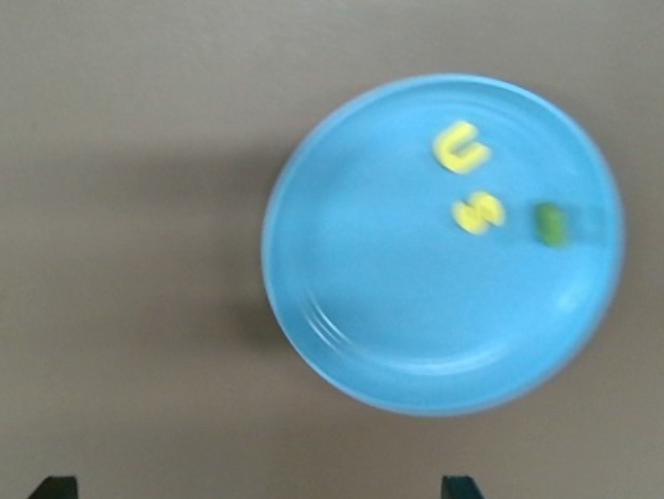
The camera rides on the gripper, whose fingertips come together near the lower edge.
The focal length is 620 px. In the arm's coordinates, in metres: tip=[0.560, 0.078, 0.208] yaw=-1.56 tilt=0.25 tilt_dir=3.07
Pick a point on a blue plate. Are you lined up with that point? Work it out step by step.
Blue plate: at (442, 248)
Spot straight below the gripper: (288, 255)
Offset right in the image ≈ 0.088 m
Offset up in the image ≈ -0.001 m
Image right, in the arm's axes = (cos(yaw), sin(yaw)) = (cos(-1.56), sin(-1.56)) = (0.011, -1.000)
Image up, in the arm's axes = (-sin(yaw), cos(yaw)) = (1.000, 0.011)
Move = offset right × image right + offset up × image up = 0.088 × (0.011, -1.000) + (-0.001) × (1.000, 0.011) = (0.000, -0.088) m
Goal = tip + move = (0.560, 0.078) + (0.000, -0.088) = (0.560, -0.010) m
Length of the move = √(0.000² + (-0.088)²) = 0.088 m
Lined up (within 0.02 m)? 0.088 ≥ 0.02, so no
